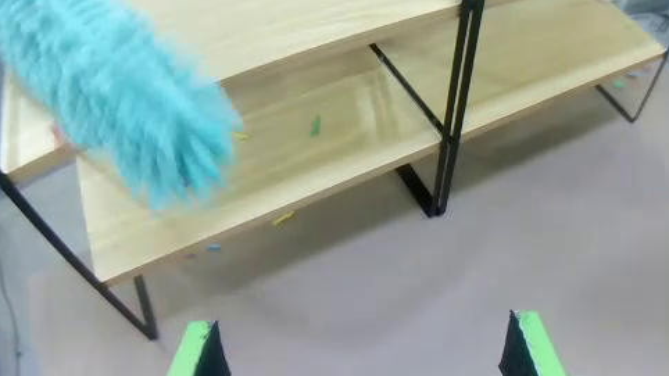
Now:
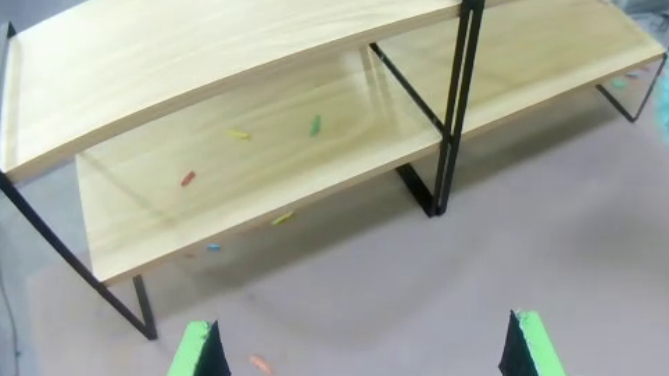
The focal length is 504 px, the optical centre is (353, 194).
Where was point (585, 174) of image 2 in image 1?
[585, 174]
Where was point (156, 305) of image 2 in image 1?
[156, 306]
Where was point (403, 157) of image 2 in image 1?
[403, 157]
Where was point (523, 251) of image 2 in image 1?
[523, 252]
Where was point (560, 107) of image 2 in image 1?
[560, 107]
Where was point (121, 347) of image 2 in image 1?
[122, 347]
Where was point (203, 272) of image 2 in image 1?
[203, 273]
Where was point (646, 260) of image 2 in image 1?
[646, 260]
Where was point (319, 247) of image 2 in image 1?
[320, 248]
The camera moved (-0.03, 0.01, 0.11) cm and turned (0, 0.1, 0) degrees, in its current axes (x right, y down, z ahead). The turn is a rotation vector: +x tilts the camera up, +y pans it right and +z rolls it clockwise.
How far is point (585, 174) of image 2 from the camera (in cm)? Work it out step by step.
Match in image 1: (585, 174)
Lens distortion: too large to triangulate
Depth by eye: about 70.9 cm
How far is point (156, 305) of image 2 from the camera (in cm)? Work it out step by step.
Match in image 1: (156, 306)
Lens distortion: too large to triangulate
Depth by eye: about 61.5 cm
